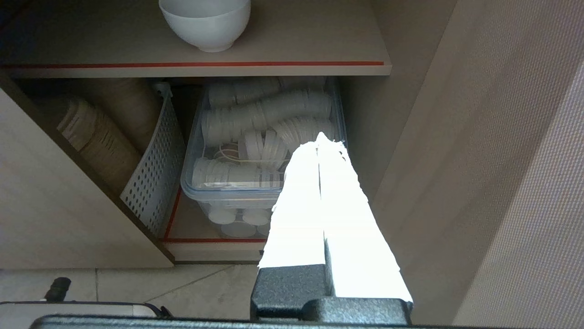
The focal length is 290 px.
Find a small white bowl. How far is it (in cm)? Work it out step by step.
Pixel: (205, 21)
Opposite edges: (169, 26), (246, 26)
Span in the image = 246 - 169 = 77 px
Real span ~ 9.6 cm
Depth = focal length * real span / span in the image = 290 * 9.6 / 77 = 36.2 cm
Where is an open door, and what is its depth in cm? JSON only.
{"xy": [502, 160], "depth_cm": 19.1}
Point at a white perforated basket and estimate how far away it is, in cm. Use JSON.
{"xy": [152, 182], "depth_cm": 62.9}
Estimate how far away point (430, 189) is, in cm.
28.8
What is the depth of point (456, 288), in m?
0.257
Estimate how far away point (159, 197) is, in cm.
67.0
